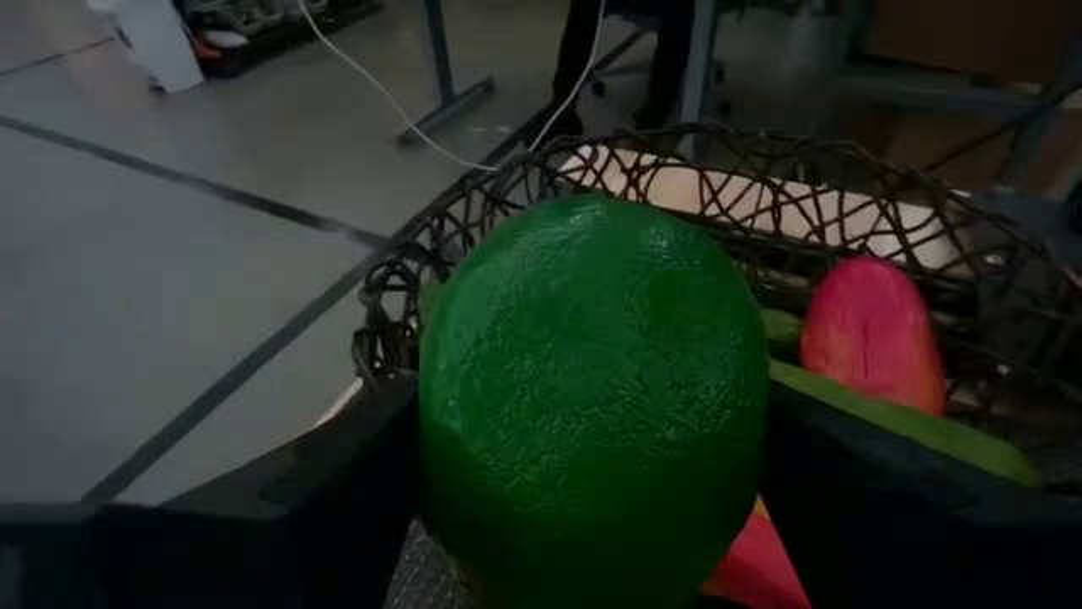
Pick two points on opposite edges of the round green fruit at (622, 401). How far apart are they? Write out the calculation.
Real size: about 5.6 cm
Opposite edges: (418, 401), (766, 401)
Size in the image = 766 - 418 = 348 px
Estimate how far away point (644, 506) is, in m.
0.079
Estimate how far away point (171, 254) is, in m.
1.850
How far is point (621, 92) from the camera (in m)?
2.585
